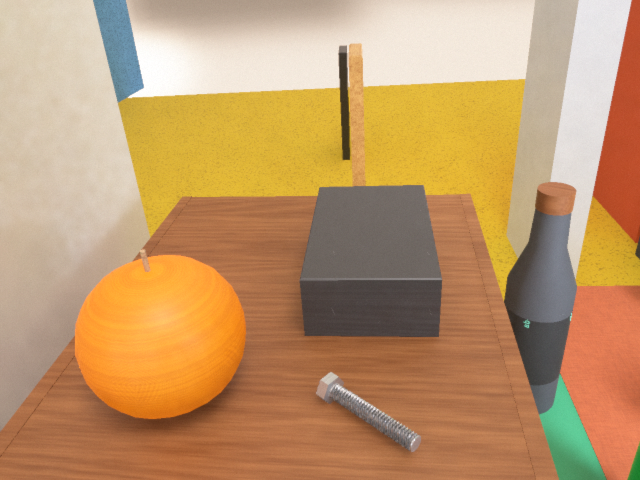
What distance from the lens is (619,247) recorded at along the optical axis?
2.199 meters

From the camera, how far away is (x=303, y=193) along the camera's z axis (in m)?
2.845

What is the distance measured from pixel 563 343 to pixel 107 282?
0.422 m

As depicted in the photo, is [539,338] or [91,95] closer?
[91,95]

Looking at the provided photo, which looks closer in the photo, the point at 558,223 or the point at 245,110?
the point at 558,223

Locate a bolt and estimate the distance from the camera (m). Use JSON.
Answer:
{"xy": [366, 411], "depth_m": 0.245}

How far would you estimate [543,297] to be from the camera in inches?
18.69

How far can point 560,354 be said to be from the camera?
51.1 cm

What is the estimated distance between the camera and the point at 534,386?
1.715ft

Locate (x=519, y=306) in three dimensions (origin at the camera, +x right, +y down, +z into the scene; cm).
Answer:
(17.9, 6.0, 49.1)

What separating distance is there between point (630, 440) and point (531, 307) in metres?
0.164

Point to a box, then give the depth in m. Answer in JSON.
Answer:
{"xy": [371, 264], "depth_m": 0.296}

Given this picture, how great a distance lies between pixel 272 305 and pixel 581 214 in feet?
5.720

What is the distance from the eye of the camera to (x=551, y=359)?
0.507 meters

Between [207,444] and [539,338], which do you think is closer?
[207,444]

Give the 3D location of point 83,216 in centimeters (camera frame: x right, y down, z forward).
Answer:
(-18.9, -1.9, 43.6)

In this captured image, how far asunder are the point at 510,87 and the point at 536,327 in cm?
435.4

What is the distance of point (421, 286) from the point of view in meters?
0.284

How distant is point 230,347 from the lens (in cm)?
24.3
